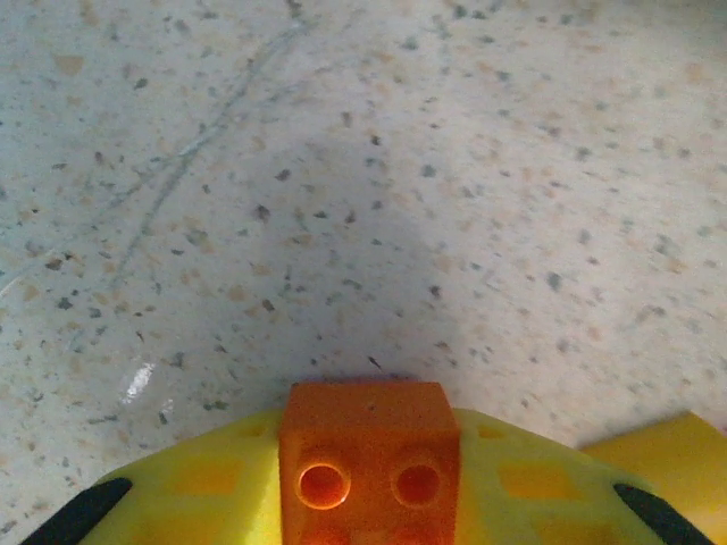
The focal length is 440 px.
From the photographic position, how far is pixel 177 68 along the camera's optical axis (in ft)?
0.281

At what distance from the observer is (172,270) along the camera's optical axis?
0.302 ft

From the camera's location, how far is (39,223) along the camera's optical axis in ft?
0.288

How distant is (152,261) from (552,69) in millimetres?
93

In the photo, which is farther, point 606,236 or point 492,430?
point 606,236

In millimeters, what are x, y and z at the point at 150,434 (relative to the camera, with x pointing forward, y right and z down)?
(98, -47, 36)

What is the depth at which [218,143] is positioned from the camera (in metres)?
0.089

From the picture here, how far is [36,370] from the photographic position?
0.093 m

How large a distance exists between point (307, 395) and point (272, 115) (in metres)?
0.057

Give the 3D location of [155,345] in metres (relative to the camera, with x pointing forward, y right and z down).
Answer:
(0.094, -0.045, 0.016)

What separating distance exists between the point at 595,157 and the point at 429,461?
7.3 centimetres

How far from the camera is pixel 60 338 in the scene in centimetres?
9.2

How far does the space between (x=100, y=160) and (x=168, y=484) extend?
0.063 m

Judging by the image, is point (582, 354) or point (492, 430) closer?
point (492, 430)

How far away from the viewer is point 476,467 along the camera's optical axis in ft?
0.220

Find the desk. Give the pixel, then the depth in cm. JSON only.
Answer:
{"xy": [341, 170], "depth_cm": 9.2}

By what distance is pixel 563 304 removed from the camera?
102mm
